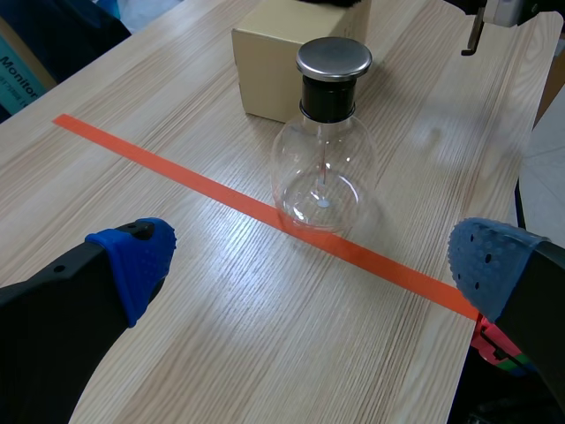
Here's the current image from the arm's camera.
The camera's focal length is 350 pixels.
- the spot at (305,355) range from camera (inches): 10.5
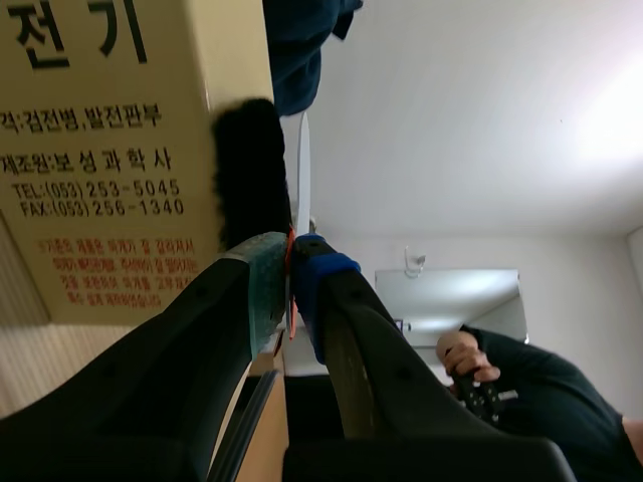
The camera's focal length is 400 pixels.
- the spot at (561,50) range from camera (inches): 43.9
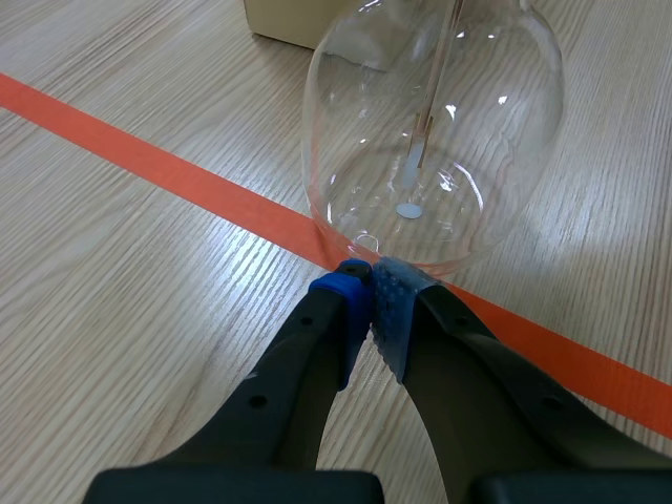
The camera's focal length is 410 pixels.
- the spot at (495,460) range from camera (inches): 2.8
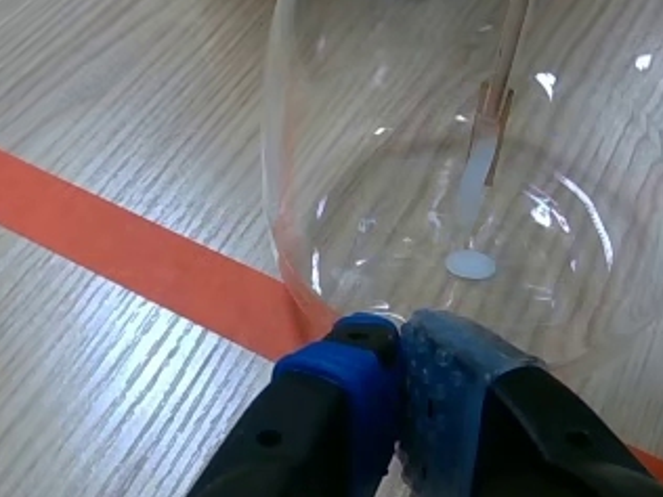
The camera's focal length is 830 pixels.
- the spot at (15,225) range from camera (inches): 8.4
